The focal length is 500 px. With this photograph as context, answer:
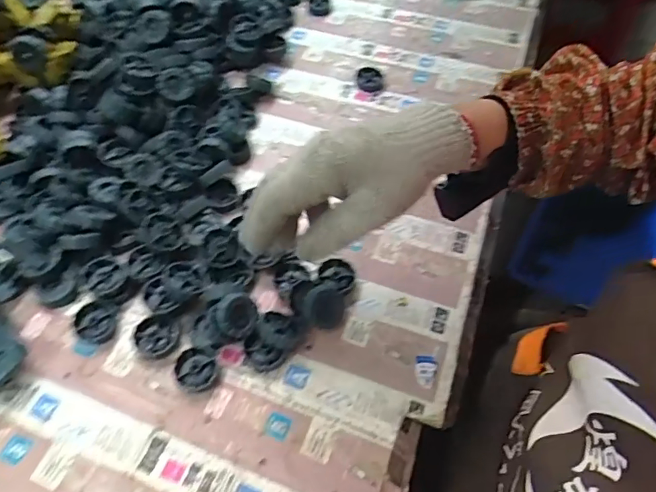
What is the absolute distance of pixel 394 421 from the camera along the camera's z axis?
16.55 inches

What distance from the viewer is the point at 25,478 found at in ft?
1.302

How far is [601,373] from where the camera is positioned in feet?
1.013

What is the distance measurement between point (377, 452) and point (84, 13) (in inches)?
25.15

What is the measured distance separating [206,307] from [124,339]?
3.05 inches

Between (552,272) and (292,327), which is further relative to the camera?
(552,272)

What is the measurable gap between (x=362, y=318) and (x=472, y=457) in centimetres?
15.8

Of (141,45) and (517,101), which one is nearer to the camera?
(517,101)

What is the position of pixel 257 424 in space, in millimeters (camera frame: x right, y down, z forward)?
(-59, 149, 418)

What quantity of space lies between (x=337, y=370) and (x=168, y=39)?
0.433m

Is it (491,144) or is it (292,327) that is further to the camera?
(292,327)

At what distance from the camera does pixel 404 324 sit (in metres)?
0.470

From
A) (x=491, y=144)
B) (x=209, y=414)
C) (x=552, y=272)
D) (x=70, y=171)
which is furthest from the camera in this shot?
(x=552, y=272)

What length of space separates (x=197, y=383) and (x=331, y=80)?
1.355 ft

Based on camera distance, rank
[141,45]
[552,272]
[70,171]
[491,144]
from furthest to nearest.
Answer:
1. [552,272]
2. [141,45]
3. [70,171]
4. [491,144]

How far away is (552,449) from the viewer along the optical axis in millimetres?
332

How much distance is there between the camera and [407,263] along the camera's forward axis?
1.662ft

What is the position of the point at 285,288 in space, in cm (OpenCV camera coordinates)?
(-4.1, 4.1, 48.1)

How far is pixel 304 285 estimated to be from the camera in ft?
1.513

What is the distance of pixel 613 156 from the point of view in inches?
15.31

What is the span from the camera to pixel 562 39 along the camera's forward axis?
141.4cm

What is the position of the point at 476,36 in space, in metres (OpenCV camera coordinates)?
(0.207, -0.292, 0.697)

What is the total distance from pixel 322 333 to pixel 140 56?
0.379 m
